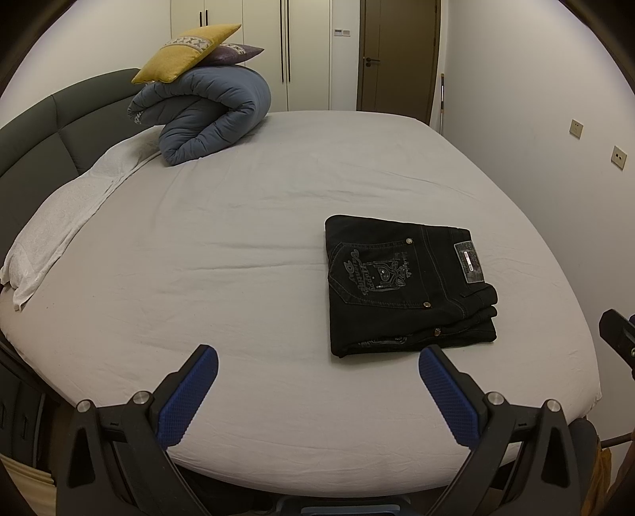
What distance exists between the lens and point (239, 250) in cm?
40.6

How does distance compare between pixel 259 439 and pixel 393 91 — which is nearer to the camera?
pixel 259 439

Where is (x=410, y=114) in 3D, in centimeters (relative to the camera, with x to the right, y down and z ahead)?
(108.9, -174.2, 222.0)

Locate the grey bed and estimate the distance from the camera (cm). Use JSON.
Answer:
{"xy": [238, 258], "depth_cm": 39.2}

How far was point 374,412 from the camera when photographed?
0.221 metres

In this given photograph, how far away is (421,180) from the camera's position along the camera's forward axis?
0.581 m

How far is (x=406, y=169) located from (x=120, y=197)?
93.5 centimetres

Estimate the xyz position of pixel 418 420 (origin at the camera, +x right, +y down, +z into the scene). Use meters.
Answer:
(0.112, 0.165, 0.209)

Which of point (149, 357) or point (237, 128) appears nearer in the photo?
point (149, 357)

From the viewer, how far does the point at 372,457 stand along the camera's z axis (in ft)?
0.604

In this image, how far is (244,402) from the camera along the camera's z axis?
0.755ft

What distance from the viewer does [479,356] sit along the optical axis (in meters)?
0.248

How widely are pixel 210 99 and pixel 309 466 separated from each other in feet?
3.330

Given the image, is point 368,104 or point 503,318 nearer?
point 503,318

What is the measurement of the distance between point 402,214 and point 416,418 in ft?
1.248

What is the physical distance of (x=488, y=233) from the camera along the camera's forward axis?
418 millimetres

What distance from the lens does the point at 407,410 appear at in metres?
0.219

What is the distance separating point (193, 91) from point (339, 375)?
952 mm
